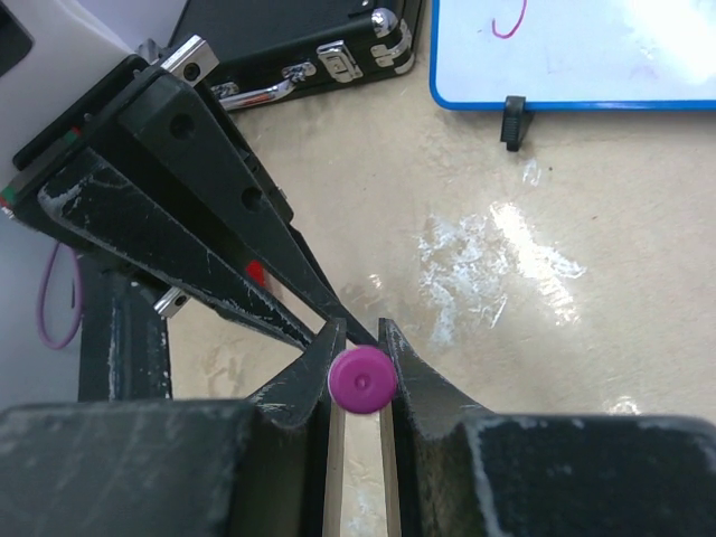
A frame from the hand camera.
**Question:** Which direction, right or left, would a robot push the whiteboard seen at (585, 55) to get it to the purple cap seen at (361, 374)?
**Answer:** left

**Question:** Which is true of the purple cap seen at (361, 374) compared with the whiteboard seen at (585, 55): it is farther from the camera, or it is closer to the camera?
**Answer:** closer

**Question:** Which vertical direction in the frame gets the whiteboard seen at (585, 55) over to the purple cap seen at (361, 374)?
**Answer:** down

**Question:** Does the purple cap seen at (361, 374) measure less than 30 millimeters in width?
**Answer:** yep

